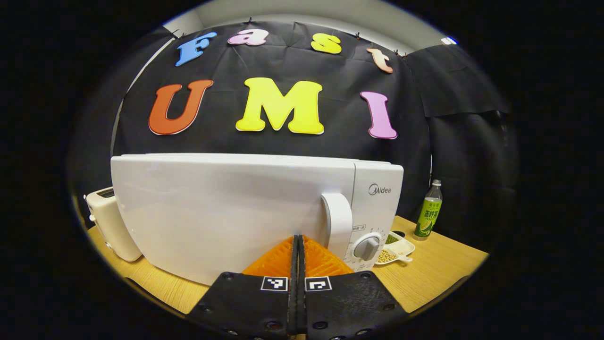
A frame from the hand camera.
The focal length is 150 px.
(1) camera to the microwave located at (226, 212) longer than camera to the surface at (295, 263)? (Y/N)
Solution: Y
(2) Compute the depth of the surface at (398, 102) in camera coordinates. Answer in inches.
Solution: 24 inches
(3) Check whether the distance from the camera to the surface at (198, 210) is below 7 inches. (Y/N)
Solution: Y
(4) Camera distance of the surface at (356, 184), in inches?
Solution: 5 inches
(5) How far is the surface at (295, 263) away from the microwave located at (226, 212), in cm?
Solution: 8 centimetres
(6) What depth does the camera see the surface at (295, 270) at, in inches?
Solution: 3 inches
